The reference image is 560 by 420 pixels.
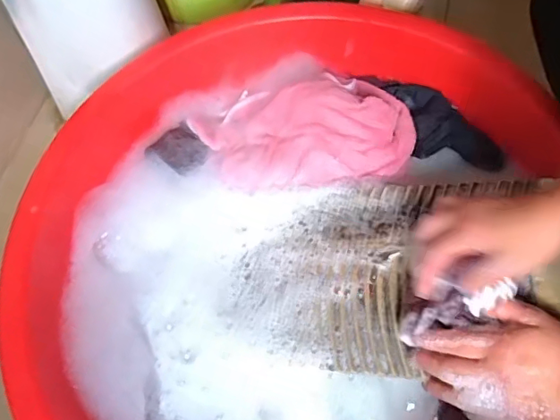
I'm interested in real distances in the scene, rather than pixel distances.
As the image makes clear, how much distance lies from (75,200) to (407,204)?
1.183 ft

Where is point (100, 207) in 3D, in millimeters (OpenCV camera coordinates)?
(-197, -4, 574)

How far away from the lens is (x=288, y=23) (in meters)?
0.598

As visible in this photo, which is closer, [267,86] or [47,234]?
[47,234]

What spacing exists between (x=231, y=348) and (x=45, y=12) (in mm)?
431

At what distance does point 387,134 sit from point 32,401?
1.418 feet

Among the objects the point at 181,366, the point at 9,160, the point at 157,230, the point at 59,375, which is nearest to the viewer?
the point at 59,375

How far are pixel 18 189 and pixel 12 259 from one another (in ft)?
0.942

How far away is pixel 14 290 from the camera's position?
487 mm

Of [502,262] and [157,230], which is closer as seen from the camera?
[502,262]

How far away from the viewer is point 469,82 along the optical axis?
1.880 ft

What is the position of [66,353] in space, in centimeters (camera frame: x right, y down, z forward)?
(-19.7, 13.2, 49.5)

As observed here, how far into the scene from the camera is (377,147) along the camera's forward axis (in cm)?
56.7

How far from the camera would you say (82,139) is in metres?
0.564

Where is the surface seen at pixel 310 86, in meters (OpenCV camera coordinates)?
(0.037, -0.146, 0.591)

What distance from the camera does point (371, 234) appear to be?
562 millimetres

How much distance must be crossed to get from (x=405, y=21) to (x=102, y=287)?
447 mm

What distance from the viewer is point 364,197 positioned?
56.8 cm

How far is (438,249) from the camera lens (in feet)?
1.778

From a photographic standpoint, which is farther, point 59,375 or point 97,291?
point 97,291

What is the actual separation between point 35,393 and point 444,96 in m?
0.524

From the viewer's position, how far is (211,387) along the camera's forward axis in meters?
0.520

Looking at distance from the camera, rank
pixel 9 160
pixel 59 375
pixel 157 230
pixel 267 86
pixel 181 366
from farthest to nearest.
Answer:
pixel 9 160
pixel 267 86
pixel 157 230
pixel 181 366
pixel 59 375
